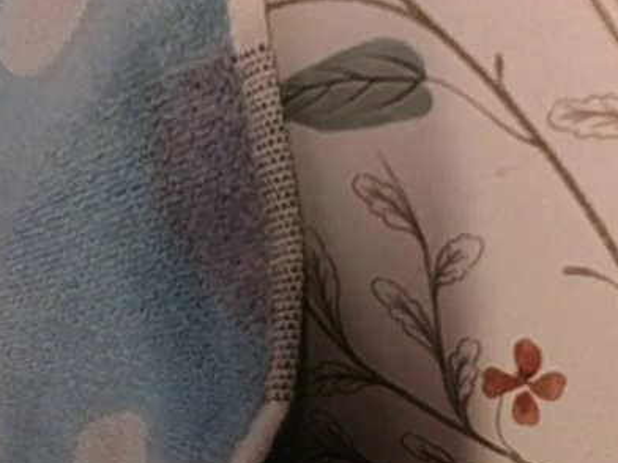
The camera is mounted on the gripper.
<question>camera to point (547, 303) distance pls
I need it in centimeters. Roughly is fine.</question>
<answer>7 centimeters, roughly.</answer>
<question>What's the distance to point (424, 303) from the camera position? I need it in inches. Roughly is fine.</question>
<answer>Around 3 inches.</answer>
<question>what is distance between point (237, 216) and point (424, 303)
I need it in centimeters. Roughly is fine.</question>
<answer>roughly 3 centimeters</answer>
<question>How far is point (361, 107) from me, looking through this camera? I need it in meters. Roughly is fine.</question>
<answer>Roughly 0.08 meters from the viewpoint.</answer>
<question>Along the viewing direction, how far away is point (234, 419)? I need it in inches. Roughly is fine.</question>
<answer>Point (234, 419) sits about 4 inches away.</answer>
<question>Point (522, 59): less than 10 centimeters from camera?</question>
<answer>Yes.</answer>
